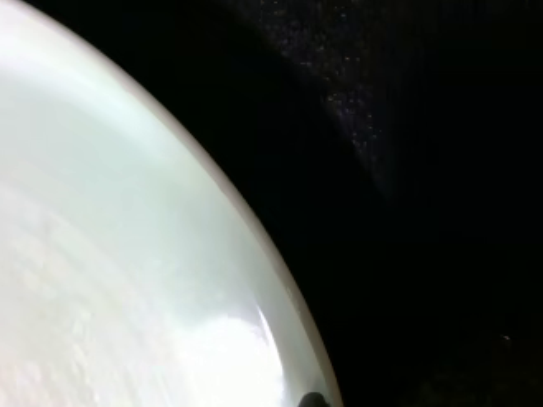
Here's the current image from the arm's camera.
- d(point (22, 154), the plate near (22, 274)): 2.4 cm
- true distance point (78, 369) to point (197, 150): 5.3 cm
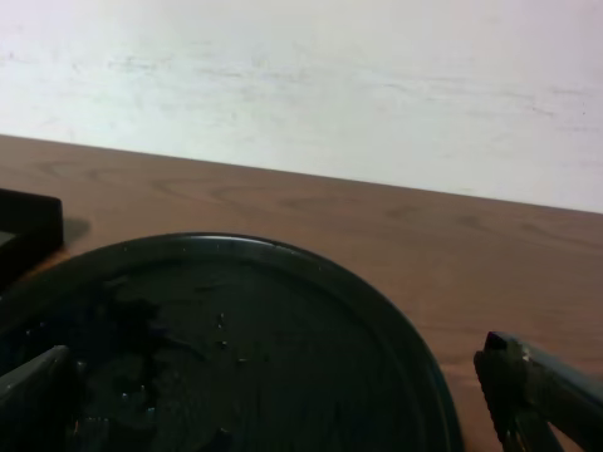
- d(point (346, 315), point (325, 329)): 2.4 cm
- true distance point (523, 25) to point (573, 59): 7.0 cm
